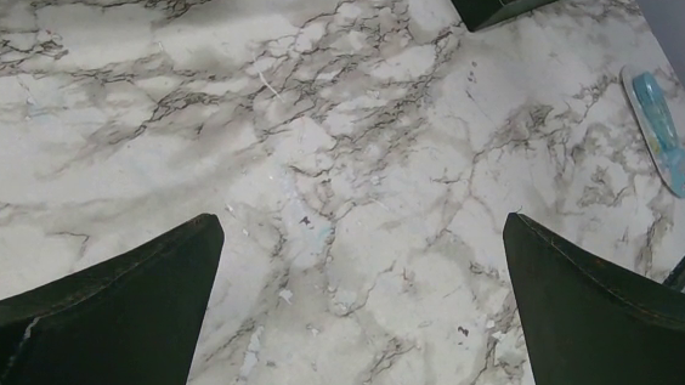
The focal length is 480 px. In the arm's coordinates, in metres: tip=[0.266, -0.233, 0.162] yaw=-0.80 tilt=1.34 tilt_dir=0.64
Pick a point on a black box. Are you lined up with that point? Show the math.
Black box: pixel (483, 4)
Spot straight below the gripper: (239, 293)
Error right in the image ~ 0.172 m
Error up in the image ~ 0.260 m
Image right, in the arm's axes = (cos(yaw), sin(yaw)) = (cos(-0.80), sin(-0.80)) = (0.697, -0.717)
Image up, in the arm's axes = (-sin(yaw), cos(yaw)) = (0.717, 0.697)
Move = error right * image right + error up * image up = 0.172 * (0.697, -0.717) + 0.260 * (0.717, 0.697) = (0.306, 0.058) m
Goal = tip + move = (0.266, -0.233) + (0.306, 0.058) = (0.572, -0.175) m
Length of the move = sqrt(0.306**2 + 0.058**2) = 0.311 m
Lined up (within 0.02 m)? 0.311 >= 0.02, so no
